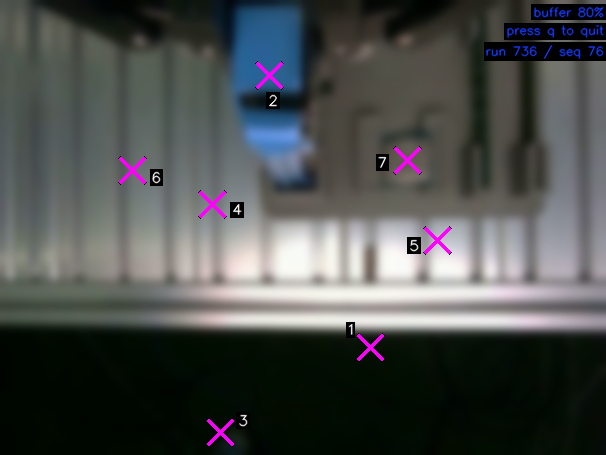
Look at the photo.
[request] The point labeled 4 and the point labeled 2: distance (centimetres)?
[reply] Somewhere around 20.4 cm.
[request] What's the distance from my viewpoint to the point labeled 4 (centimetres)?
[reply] Looks like 30.4 cm.
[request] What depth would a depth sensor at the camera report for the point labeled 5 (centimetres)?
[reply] About 28.7 cm from the camera.
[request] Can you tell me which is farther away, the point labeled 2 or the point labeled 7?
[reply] Looks like the point labeled 7.
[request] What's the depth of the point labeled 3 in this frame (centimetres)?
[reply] I'd estimate 116.5 cm.
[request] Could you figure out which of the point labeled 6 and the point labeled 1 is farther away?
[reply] My answer is the point labeled 1.
